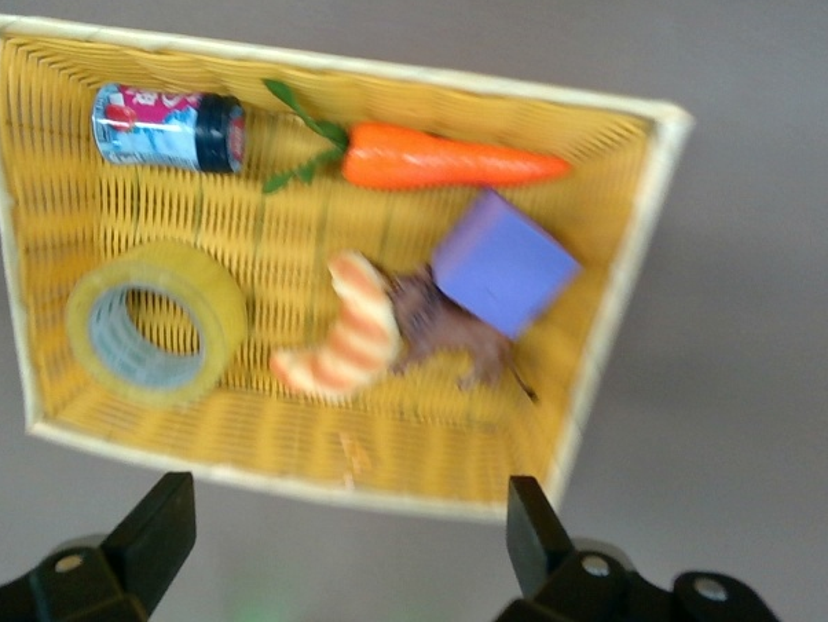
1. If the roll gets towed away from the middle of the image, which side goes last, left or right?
right
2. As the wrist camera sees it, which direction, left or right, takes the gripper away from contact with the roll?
right
